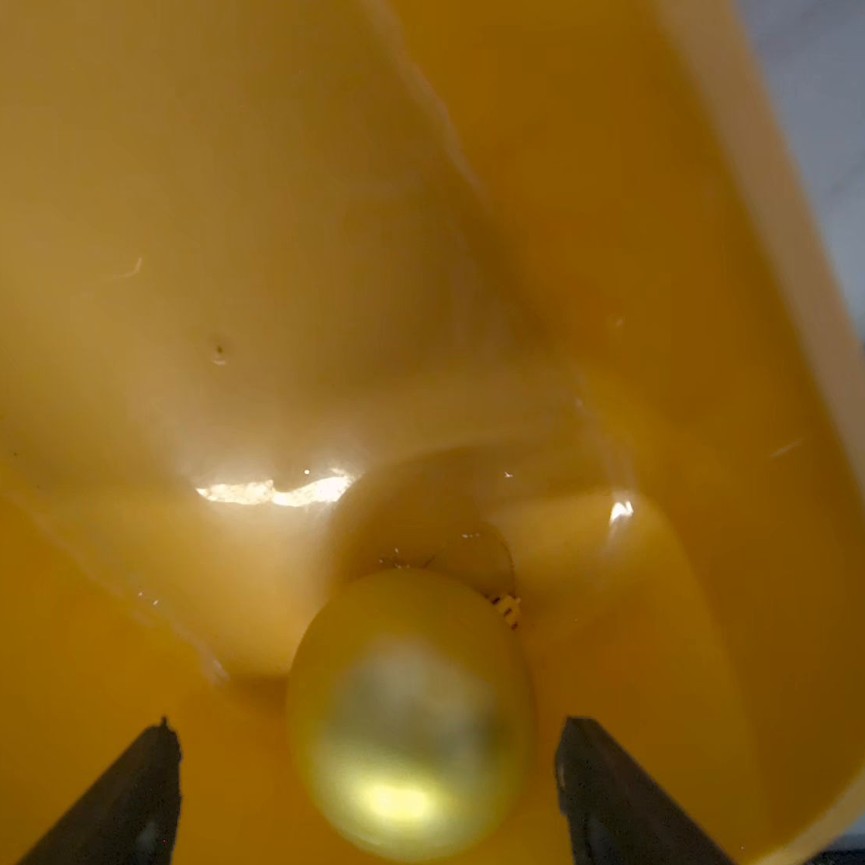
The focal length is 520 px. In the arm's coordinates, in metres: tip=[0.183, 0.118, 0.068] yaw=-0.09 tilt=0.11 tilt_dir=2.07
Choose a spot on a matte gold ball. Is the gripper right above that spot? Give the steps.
Matte gold ball: at (407, 692)
Going straight down, the gripper lands at: (372, 687)
Offset right in the picture ≈ 0.007 m
Offset up in the picture ≈ 0.000 m
Picture right, in the arm's axes = (cos(yaw), sin(yaw)) = (cos(-0.09), sin(-0.09)) = (0.996, -0.090)
Picture up, in the arm's axes = (-sin(yaw), cos(yaw)) = (0.090, 0.996)
Move = offset right · picture right + offset up · picture up = 0.007 · (0.996, -0.090) + 0.000 · (0.090, 0.996) = (0.007, -0.001) m
New position = tip + move = (0.183, 0.118) + (0.007, -0.001) = (0.190, 0.117) m
Distance to move = √(0.007² + (-0.001)²) = 0.007 m
Lined up (within 0.02 m)? 0.007 < 0.02, so yes
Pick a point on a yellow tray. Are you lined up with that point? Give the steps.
Yellow tray: at (143, 311)
Going straight down, the gripper lands at: (372, 687)
Offset right in the picture ≈ -0.055 m
Offset up in the picture ≈ 0.067 m
Picture right, in the arm's axes = (cos(yaw), sin(yaw)) = (cos(-0.09), sin(-0.09)) = (0.996, -0.090)
Picture up, in the arm's axes = (-sin(yaw), cos(yaw)) = (0.090, 0.996)
Move = offset right · picture right + offset up · picture up = -0.055 · (0.996, -0.090) + 0.067 · (0.090, 0.996) = (-0.049, 0.072) m
New position = tip + move = (0.183, 0.118) + (-0.049, 0.072) = (0.134, 0.190) m
Distance to move = √((-0.049)² + 0.072²) = 0.087 m
Lined up (within 0.02 m)? 0.087 ≥ 0.02, so no
